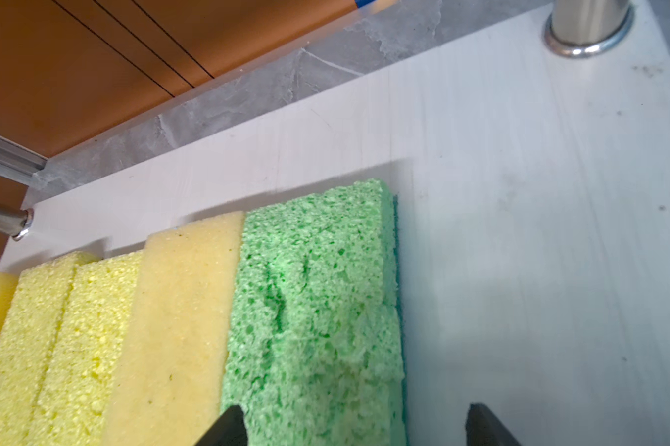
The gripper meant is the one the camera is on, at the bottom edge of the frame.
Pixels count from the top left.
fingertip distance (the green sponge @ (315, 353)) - 1.2in
